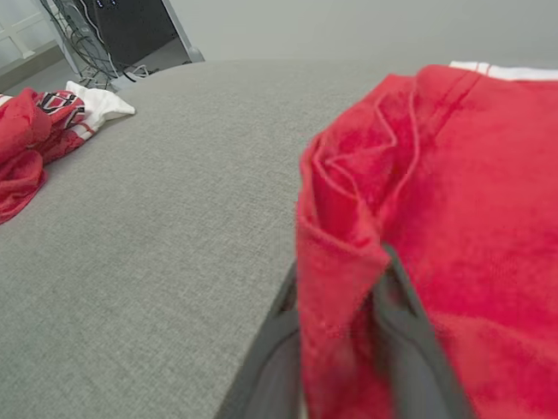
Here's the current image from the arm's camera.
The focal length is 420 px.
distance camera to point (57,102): 41.1 centimeters.
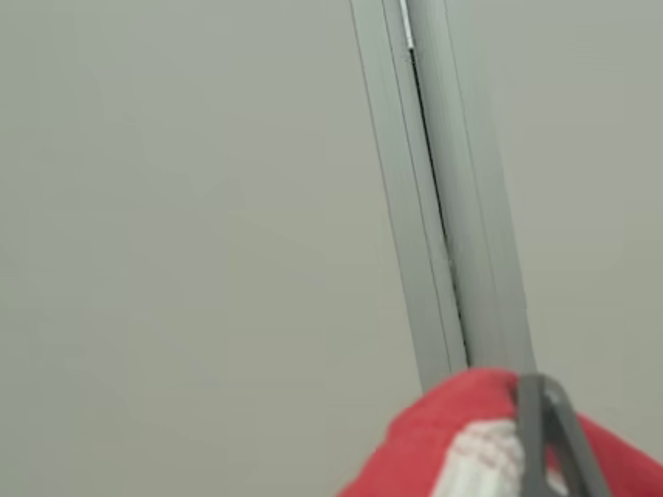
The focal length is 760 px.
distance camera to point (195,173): 39.7 centimeters.
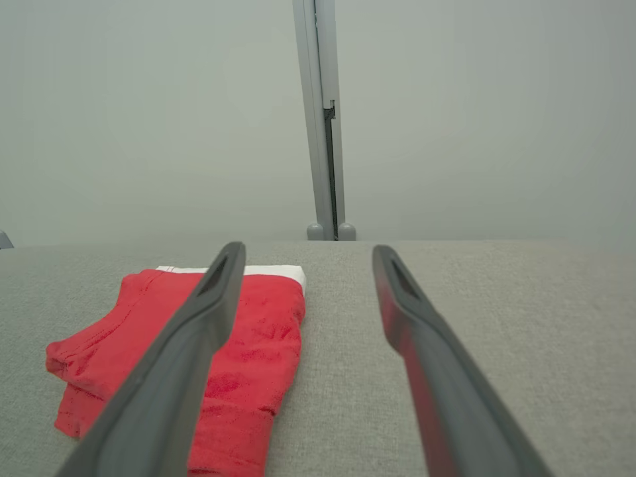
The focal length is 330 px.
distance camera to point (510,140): 57.1 centimeters.
